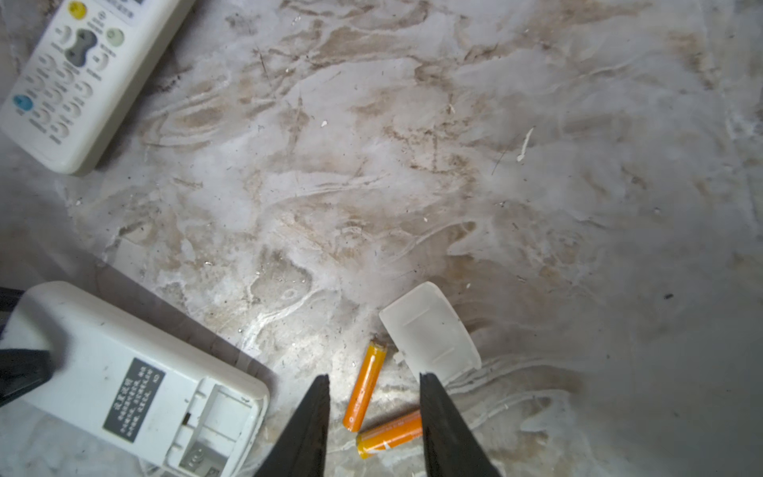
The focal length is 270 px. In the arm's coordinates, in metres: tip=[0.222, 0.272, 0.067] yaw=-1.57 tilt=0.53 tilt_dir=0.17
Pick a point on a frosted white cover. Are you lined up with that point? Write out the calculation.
Frosted white cover: at (429, 330)
Spot straight below the gripper: (381, 343)
Gap right in the image ≈ 0.026 m
Gap up in the image ≈ 0.006 m
Image right, in the arm's axes = (cos(yaw), sin(yaw)) = (cos(-1.57), sin(-1.57)) = (0.001, -1.000)
Image up, in the arm's axes = (-sin(yaw), cos(yaw)) = (1.000, 0.001)
Move = gap right × image right + gap up × image up = 0.026 × (0.001, -1.000) + 0.006 × (1.000, 0.001) = (0.006, -0.026) m
New position = tip + move = (0.222, 0.272) + (0.006, -0.026) = (0.228, 0.246) m
Length of the move = √(0.006² + (-0.026)²) = 0.027 m
Lined up (within 0.02 m)? 0.027 ≥ 0.02, so no
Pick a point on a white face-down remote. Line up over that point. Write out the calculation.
White face-down remote: at (123, 363)
Spot straight below the gripper: (381, 343)
Gap right in the image ≈ -0.131 m
Gap up in the image ≈ -0.008 m
Image right, in the arm's axes = (cos(yaw), sin(yaw)) = (cos(-1.57), sin(-1.57)) = (0.001, -1.000)
Image up, in the arm's axes = (-sin(yaw), cos(yaw)) = (1.000, 0.001)
Move = gap right × image right + gap up × image up = -0.131 × (0.001, -1.000) + (-0.008) × (1.000, 0.001) = (-0.008, 0.131) m
New position = tip + move = (0.222, 0.272) + (-0.008, 0.131) = (0.214, 0.403) m
Length of the move = √((-0.008)² + 0.131²) = 0.131 m
Already lined up (within 0.02 m)? 0.131 ≥ 0.02, so no
